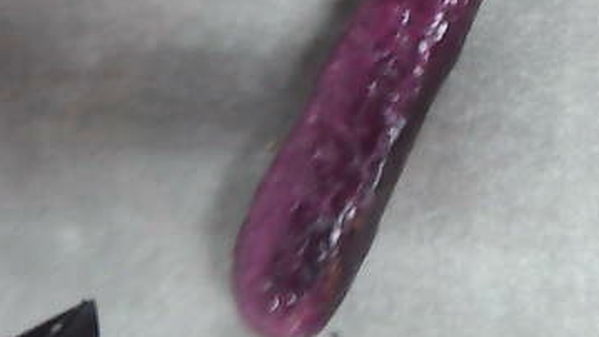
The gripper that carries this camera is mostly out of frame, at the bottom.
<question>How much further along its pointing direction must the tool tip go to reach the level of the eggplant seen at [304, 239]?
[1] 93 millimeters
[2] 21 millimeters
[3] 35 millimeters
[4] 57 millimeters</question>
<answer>[1] 93 millimeters</answer>
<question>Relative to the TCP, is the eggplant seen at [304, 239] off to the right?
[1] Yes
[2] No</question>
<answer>[2] No</answer>
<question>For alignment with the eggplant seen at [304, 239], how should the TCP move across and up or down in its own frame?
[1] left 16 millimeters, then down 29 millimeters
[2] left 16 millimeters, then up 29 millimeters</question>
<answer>[1] left 16 millimeters, then down 29 millimeters</answer>
